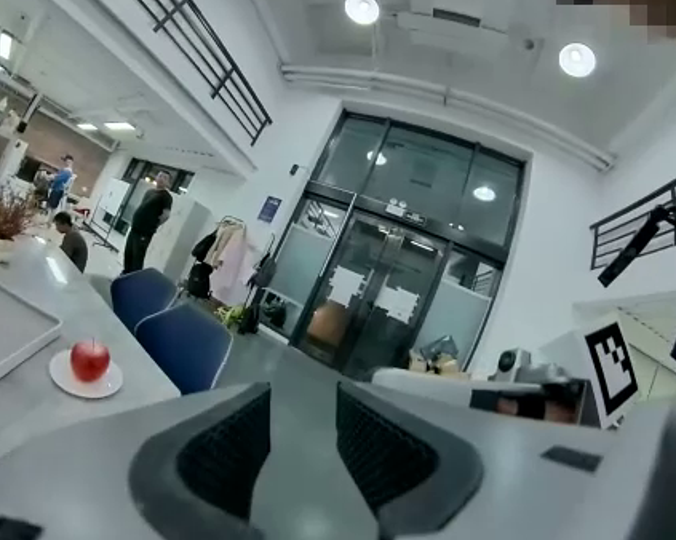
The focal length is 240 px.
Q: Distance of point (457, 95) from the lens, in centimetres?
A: Approx. 323.9 cm
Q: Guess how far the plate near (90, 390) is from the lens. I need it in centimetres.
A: Approx. 27.8 cm
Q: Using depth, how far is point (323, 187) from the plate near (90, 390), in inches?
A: Approx. 163.7 in
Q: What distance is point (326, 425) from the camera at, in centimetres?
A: Approx. 208.5 cm
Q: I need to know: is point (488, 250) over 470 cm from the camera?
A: Nope
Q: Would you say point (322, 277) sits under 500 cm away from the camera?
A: Yep
